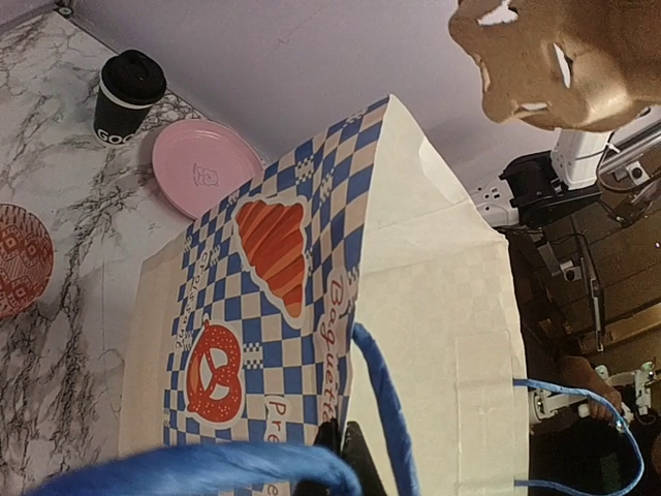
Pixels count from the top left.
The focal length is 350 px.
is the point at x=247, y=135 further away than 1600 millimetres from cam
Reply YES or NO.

NO

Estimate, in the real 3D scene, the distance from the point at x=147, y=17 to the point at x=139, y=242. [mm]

446

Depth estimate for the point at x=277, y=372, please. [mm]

129

